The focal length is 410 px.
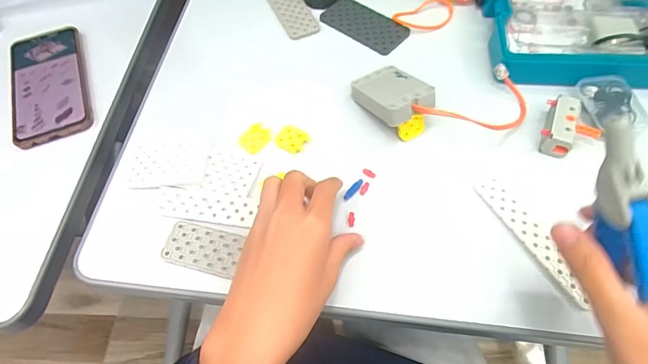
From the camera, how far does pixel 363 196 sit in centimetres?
36.5

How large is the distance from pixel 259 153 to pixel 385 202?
0.125m

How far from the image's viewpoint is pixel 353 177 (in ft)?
1.218

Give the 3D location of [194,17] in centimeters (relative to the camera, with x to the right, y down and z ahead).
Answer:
(-15.8, -20.1, 49.2)

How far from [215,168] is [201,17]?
0.224 metres

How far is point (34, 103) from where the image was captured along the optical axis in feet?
1.351

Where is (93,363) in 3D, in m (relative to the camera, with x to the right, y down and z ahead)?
(-0.497, 0.390, 0.867)

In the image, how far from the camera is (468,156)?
1.250 feet

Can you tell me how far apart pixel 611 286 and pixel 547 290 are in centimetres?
10.2

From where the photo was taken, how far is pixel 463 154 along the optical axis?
38.3cm

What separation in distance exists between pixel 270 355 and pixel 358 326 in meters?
0.219

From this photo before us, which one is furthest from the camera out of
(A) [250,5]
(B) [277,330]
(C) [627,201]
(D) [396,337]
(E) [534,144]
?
(A) [250,5]

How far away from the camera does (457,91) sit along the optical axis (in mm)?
430

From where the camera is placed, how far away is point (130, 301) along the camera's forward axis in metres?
0.922

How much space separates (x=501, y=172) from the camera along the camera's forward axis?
0.367 m

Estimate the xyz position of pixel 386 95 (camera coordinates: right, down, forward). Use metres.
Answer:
(0.057, -0.080, 0.379)

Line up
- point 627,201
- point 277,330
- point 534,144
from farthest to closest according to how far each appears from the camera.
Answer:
point 534,144 → point 277,330 → point 627,201

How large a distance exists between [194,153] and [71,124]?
13.5cm

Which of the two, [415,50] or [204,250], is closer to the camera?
[204,250]

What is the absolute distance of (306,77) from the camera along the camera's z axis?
1.429 ft

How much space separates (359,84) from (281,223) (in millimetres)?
192

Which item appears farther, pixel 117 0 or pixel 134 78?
pixel 117 0

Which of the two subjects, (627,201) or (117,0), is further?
(117,0)
